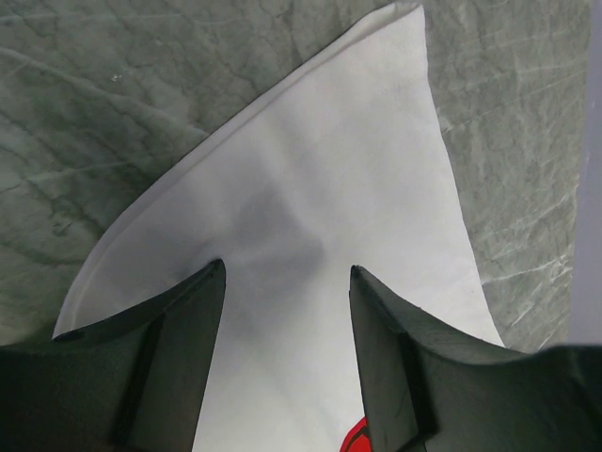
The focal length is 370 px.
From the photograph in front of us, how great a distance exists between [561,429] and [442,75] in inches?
6.73

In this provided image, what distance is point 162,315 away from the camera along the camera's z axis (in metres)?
0.09

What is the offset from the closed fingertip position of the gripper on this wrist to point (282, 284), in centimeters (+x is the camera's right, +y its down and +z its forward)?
(-0.2, 0.9, 2.5)

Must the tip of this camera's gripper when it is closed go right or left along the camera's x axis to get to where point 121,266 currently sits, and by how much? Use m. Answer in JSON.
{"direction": "left", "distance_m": 0.058}

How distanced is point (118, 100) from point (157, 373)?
80 millimetres

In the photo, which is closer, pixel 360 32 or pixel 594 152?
pixel 360 32

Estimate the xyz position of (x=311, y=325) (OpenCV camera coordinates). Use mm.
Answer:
(6, 51, 196)

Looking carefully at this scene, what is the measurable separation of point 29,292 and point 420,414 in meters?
0.12

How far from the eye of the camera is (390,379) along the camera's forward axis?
0.08 m

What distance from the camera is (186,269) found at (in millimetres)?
145

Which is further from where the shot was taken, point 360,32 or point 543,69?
point 543,69

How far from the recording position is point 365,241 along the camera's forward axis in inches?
7.52

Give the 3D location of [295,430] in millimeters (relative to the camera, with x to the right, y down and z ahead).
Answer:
(-2, 126, 227)

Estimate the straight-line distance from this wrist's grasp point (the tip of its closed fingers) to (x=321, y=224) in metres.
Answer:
0.03

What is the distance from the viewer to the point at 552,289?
0.35m

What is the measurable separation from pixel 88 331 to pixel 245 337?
0.10 metres

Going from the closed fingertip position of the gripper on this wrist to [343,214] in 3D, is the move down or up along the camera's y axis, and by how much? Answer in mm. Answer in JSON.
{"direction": "up", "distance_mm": 24}

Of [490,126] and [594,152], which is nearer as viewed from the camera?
[490,126]

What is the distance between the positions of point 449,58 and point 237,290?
0.14m

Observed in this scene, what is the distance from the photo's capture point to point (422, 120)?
17.7 cm

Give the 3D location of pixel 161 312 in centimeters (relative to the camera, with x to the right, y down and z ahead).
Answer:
(-3.5, 2.1, 9.2)

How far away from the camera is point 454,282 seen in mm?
253

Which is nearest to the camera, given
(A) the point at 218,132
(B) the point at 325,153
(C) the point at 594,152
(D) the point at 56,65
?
(D) the point at 56,65

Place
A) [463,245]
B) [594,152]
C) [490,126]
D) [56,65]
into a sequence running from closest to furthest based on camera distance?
[56,65] → [490,126] → [463,245] → [594,152]

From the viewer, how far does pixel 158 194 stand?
12.8 centimetres

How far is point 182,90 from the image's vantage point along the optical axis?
0.12m

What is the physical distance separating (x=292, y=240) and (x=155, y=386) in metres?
0.09
